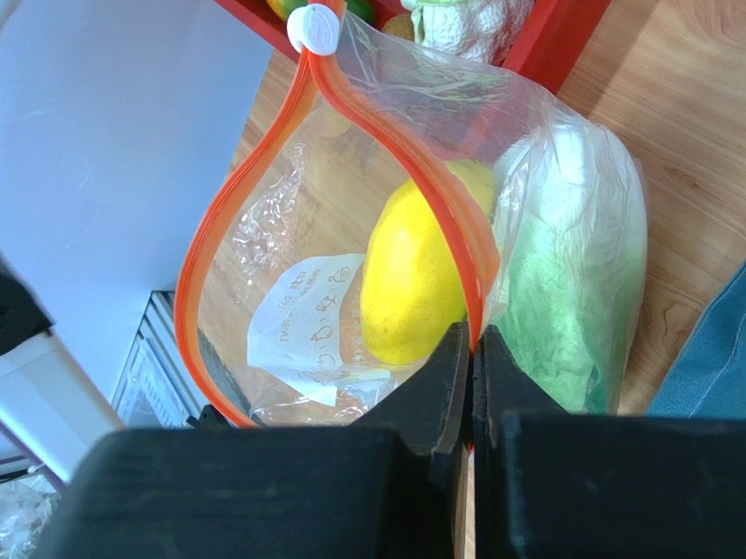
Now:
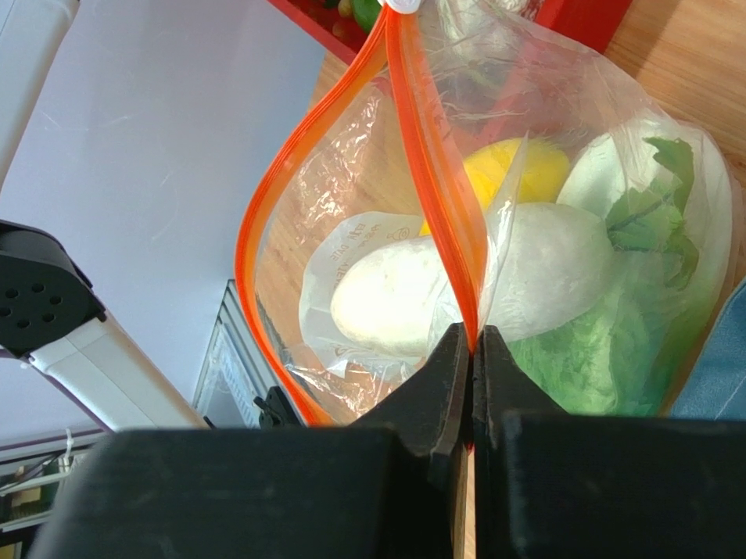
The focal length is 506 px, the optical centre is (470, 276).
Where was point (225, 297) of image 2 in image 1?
[148, 310]
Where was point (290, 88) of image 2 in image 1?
[229, 91]
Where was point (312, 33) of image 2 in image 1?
[265, 37]
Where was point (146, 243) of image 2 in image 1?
[58, 252]
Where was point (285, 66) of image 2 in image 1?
[225, 68]
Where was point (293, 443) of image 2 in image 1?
on the gripper
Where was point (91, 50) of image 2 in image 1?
[0, 36]
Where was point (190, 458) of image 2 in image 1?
on the gripper
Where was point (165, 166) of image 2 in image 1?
[85, 169]
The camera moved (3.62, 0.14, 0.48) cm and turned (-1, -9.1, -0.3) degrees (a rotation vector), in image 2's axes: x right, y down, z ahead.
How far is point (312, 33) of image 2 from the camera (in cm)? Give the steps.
Match in image 1: (265, 37)
Lens distortion: small
Corrected for the turn = (265, 37) rotated by (1, 9.1, 0.3) degrees = (354, 37)
Shift in x = 354 - 312 = 42 px
Pixels from centre = 354 - 470 = -116 px
Depth = (focal length * move right - pixels from centre * move ahead) / shift = (506 * 3.62 - (-116) * 0.48) / 42 = (1831.72 - (-55.68)) / 42 = 1887.4 / 42 = 44.9 cm
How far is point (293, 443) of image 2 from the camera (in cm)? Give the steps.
Match in image 1: it moves with the camera, so can't triangulate
Estimated depth: about 3.4 cm
